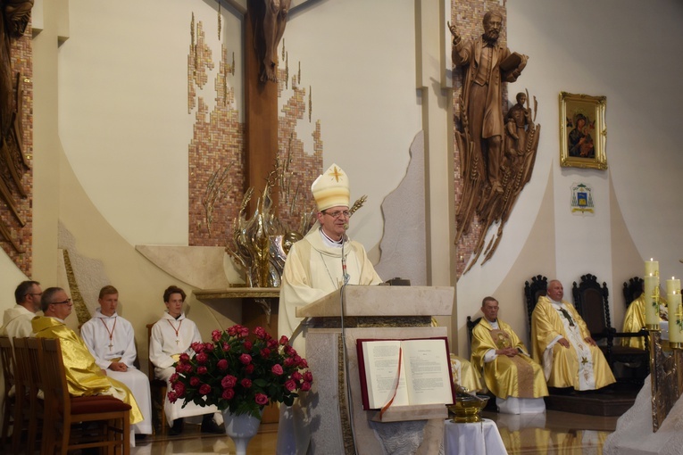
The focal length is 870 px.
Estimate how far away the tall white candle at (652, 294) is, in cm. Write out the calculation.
Opposite edges: (651, 258), (652, 329)
True span across the view ≈ 33.0 cm
Span in pixels = √((652 - 651)² + (329 - 258)²) = 71 px
Depth = focal length · true span / span in pixels = 870 · 33.0 / 71 = 404.4 cm
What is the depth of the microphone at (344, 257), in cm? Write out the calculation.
Opposite edges: (345, 230), (347, 284)
True span across the view ≈ 30.0 cm
Span in pixels = √((347 - 345)² + (284 - 230)²) = 54 px
Depth = focal length · true span / span in pixels = 870 · 30.0 / 54 = 483.3 cm
